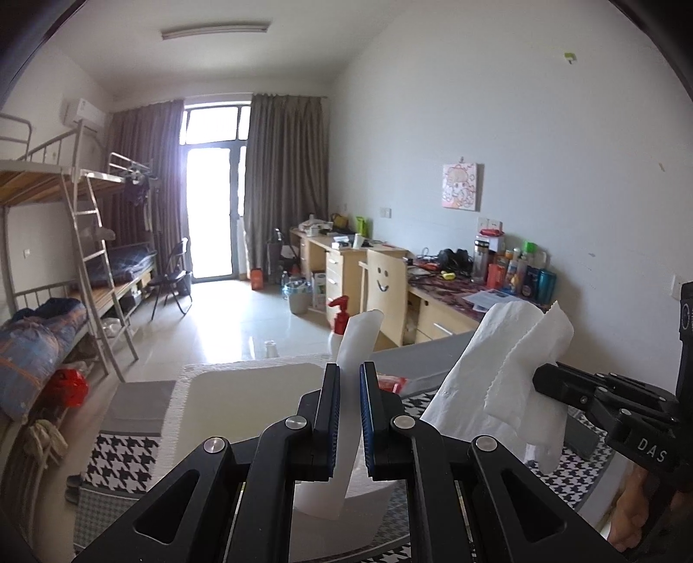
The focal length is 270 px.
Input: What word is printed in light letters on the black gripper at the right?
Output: DAS
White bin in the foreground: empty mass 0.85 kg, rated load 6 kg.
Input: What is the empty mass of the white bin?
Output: The white bin has an empty mass of 0.85 kg.
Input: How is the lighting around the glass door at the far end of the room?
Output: Very bright and overexposed
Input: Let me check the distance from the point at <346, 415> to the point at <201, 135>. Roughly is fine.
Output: About 4.2 metres.
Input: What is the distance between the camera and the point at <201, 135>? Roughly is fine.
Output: About 2.8 metres.
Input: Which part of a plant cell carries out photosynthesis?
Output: The chloroplast
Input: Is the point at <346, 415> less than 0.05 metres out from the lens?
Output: No.
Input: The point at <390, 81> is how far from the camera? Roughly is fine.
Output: About 1.8 metres.
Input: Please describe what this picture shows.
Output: A wide-angle view of a dorm-style room with bunk beds on the left, desks along the right wall, and black grippers in front of a white bin, with white tissue-like material held at the right.
